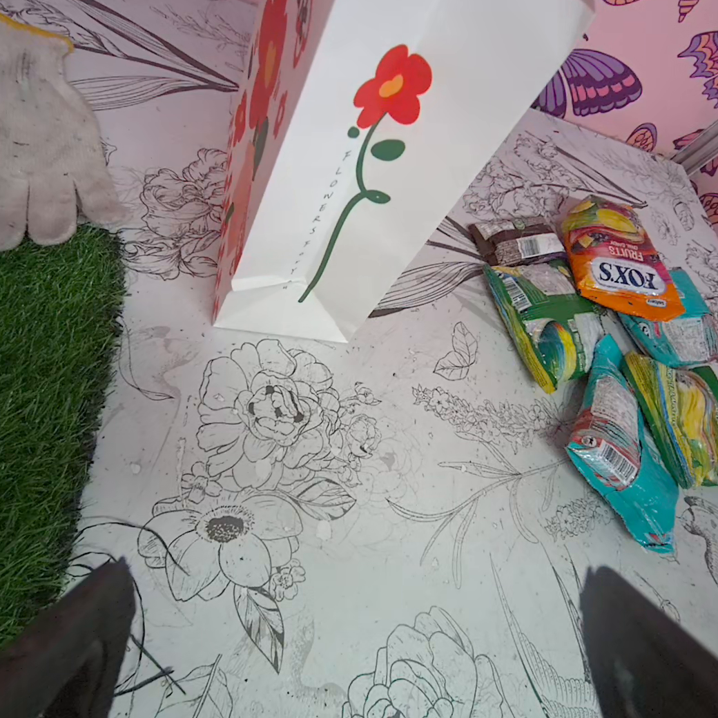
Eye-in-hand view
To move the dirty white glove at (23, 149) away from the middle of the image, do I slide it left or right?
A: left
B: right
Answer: A
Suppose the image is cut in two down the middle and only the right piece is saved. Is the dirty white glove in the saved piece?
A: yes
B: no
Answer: B
